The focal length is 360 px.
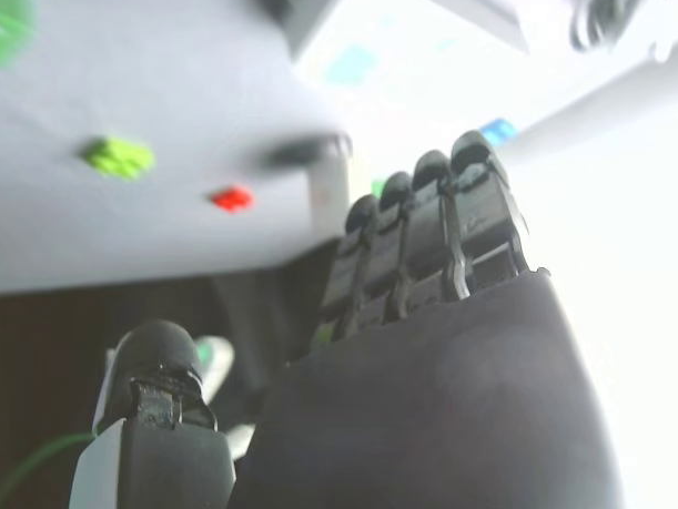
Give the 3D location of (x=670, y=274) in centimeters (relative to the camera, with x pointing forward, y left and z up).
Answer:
(56.4, -55.1, -3.3)

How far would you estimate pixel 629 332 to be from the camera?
0.625 meters

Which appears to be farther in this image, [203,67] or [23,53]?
[203,67]

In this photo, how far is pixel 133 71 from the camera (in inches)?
9.93

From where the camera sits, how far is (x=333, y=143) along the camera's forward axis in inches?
16.00

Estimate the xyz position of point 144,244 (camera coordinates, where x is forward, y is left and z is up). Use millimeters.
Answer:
(564, 296, 15)

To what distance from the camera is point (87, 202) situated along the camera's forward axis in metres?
0.403

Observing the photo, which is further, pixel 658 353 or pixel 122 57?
pixel 658 353

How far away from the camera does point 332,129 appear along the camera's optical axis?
38.3 cm

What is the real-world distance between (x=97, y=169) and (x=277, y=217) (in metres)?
0.289

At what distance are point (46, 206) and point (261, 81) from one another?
0.279 m

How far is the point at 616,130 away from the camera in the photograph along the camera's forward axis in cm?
54.3

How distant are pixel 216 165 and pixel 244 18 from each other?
7.57 inches

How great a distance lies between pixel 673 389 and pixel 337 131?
0.728 metres

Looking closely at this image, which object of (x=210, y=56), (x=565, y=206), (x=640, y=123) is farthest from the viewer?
(x=565, y=206)

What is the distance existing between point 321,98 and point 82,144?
0.676ft

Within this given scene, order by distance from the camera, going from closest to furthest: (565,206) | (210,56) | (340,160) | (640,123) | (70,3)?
(70,3) < (210,56) < (340,160) < (640,123) < (565,206)

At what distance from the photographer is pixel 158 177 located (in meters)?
0.395

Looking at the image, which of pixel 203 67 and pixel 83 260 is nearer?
pixel 203 67

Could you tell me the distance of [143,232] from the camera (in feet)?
1.705

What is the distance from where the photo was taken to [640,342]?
0.615 m

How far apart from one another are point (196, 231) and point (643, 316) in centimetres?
77.4

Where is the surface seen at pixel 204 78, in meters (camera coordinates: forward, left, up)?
(0.277, 0.100, 0.132)
